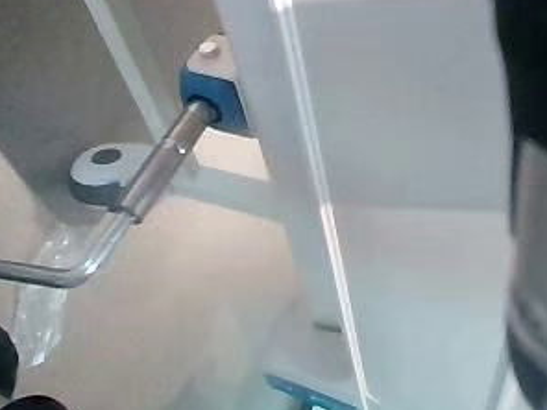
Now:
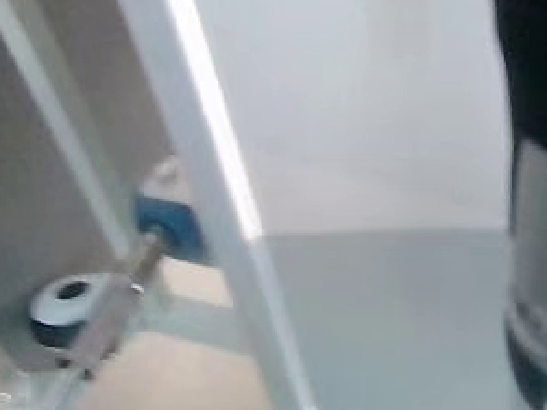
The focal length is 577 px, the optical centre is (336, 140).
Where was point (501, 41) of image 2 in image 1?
on the gripper
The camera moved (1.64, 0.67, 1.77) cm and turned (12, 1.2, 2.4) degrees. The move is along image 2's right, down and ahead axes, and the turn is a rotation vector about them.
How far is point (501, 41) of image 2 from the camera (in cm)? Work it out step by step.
Same point in image 1: it moves with the camera, so can't triangulate
Depth ≈ 6.7 cm
